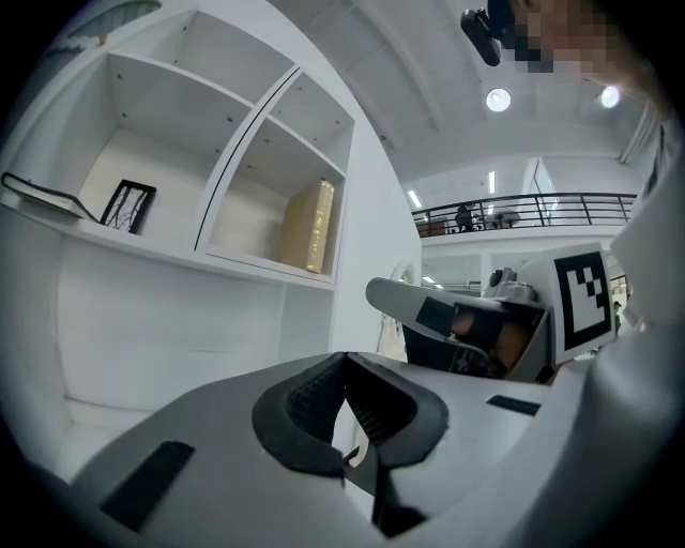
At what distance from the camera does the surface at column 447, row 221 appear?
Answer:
363.5 centimetres
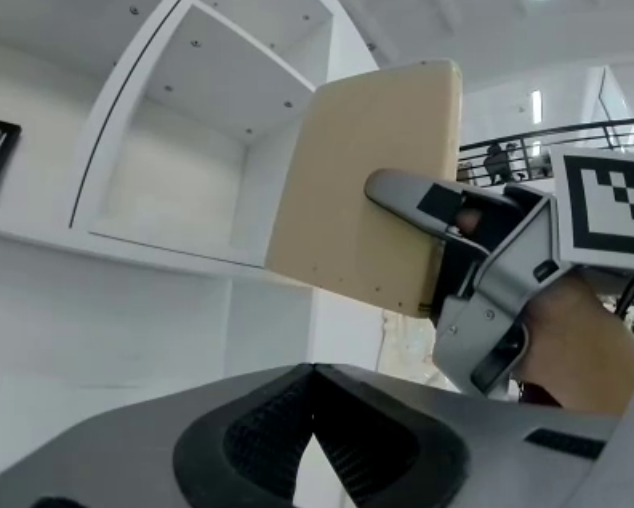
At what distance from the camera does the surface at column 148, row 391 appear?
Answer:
35.6 centimetres
